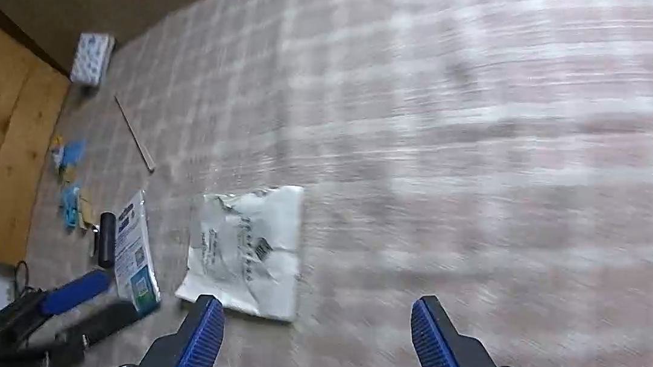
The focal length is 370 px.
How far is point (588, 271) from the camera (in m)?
0.14
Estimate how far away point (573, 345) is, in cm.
13.0
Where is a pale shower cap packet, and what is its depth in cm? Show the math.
Pixel: (245, 240)
Edges: (235, 310), (246, 193)
Size in the image = sqrt((246 - 235)**2 + (310 - 193)**2) = 118 px
Actual size ~ 7.8 cm
Distance = focal length * actual size / size in the image = 370 * 7.8 / 118 = 24.5 cm
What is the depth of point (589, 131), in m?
0.15
